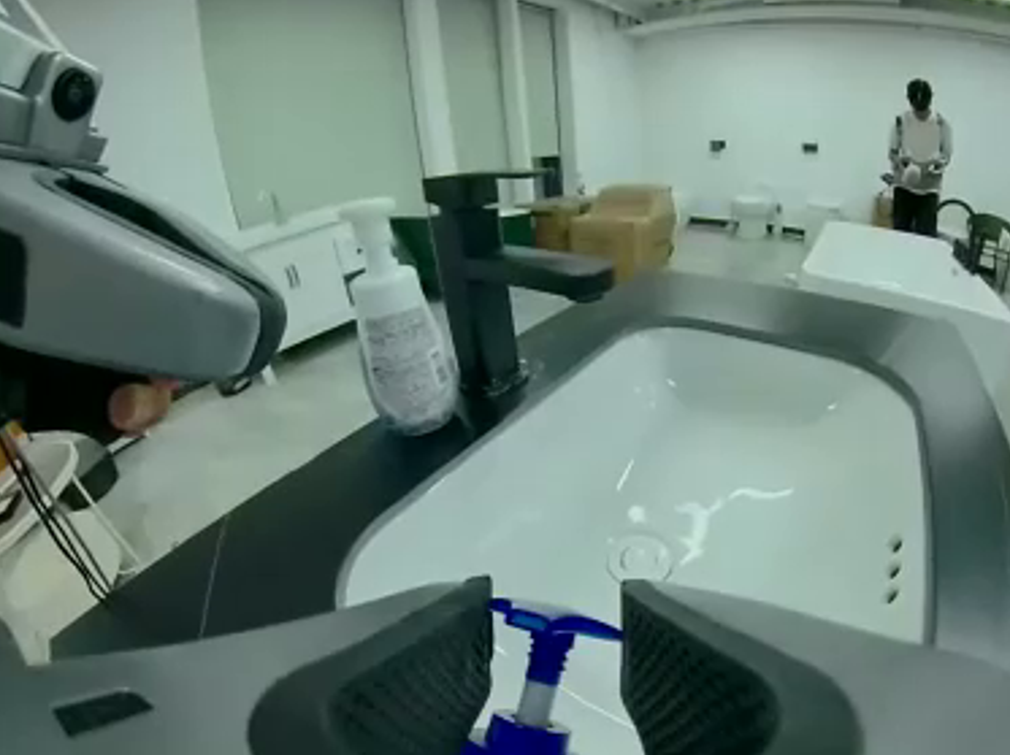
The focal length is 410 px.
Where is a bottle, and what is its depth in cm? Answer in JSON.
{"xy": [404, 361], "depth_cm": 28.3}
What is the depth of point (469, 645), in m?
0.092
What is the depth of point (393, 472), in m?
0.286
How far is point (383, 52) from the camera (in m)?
2.495
